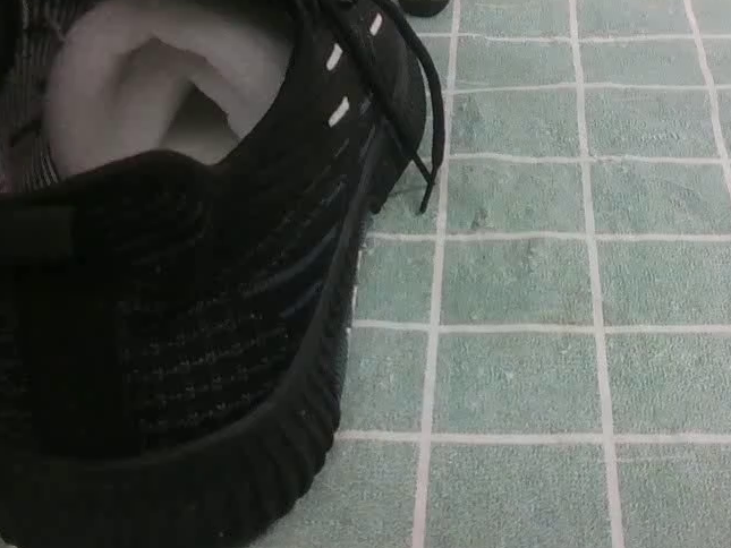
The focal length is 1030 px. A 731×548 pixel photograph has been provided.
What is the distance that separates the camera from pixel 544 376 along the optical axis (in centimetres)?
28.2

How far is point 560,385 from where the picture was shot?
27.9 centimetres

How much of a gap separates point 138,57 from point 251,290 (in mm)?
82

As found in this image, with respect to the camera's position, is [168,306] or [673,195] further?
[673,195]

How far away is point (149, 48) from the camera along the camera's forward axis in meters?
0.284

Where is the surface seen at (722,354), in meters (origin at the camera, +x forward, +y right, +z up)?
(0.278, 0.100, -0.023)

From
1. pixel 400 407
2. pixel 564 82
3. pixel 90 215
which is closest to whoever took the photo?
pixel 90 215

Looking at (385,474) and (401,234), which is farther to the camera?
(401,234)

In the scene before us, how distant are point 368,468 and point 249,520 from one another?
3.5cm

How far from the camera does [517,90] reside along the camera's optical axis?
0.391 m

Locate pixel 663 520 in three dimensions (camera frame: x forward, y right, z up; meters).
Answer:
(0.243, 0.072, -0.060)

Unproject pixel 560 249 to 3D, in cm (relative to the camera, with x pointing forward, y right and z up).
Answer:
(32.1, 6.1, 0.8)

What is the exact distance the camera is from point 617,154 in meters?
0.354

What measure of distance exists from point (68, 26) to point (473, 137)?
147 millimetres

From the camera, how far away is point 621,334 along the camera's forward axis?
0.951 ft

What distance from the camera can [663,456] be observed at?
10.10 inches

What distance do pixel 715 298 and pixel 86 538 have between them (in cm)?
18.2

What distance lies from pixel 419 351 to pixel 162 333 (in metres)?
0.088

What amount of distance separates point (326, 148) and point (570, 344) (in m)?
0.089

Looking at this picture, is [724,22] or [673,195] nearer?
[673,195]

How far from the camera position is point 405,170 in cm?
35.4

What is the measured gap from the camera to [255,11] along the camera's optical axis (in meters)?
0.279

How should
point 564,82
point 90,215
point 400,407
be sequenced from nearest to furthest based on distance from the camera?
point 90,215
point 400,407
point 564,82
